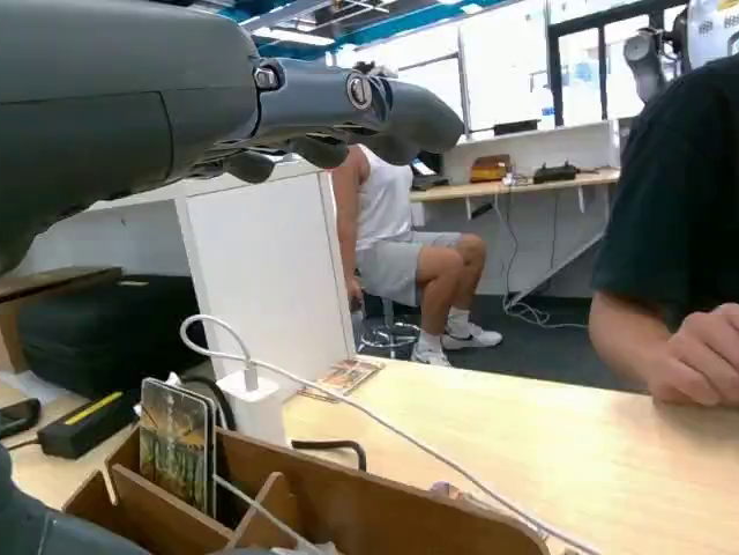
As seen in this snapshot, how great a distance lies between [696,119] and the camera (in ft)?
1.701

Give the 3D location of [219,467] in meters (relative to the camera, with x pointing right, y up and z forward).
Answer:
(-0.067, -0.085, 0.216)

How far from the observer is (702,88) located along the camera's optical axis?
524mm

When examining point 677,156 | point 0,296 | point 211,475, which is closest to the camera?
point 211,475

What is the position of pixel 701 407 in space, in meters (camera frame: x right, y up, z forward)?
(0.274, -0.108, 0.426)

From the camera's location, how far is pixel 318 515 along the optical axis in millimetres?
190

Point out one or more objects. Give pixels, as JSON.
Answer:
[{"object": "card", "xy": [178, 442]}, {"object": "white plug", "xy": [248, 387]}]

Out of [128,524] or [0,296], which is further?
[0,296]

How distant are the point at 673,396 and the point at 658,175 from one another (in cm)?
23.4

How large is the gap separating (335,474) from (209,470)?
6.7cm

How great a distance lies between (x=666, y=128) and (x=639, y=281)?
0.532ft

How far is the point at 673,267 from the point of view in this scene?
52.1 centimetres

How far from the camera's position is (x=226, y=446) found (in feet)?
0.693

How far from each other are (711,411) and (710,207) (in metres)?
0.215

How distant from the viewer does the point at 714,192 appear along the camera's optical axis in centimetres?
51.6

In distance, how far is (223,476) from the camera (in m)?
0.215

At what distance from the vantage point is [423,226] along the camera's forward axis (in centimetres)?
277.0
